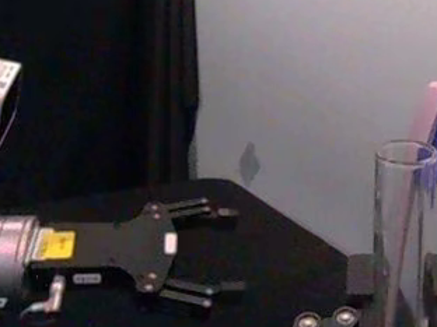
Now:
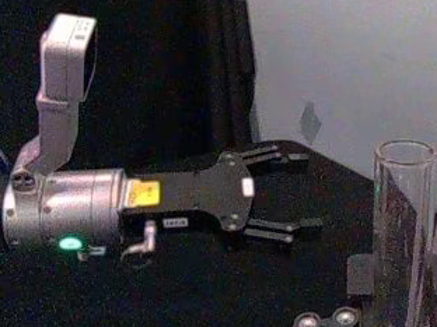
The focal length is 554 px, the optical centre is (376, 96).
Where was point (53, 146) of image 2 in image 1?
out of view
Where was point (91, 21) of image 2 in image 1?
[16, 66]
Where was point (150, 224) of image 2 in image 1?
[58, 280]
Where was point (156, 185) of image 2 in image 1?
[70, 236]
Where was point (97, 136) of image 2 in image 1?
[21, 160]
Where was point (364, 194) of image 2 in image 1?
[303, 249]
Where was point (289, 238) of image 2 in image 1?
[207, 302]
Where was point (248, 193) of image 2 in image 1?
[170, 250]
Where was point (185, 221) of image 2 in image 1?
[98, 277]
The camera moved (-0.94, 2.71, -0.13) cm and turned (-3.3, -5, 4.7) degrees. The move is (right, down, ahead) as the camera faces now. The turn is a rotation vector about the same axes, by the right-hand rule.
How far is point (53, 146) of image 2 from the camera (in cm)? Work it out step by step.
Match in image 1: out of view, so can't triangulate
Depth by eye ≈ 36.3 cm
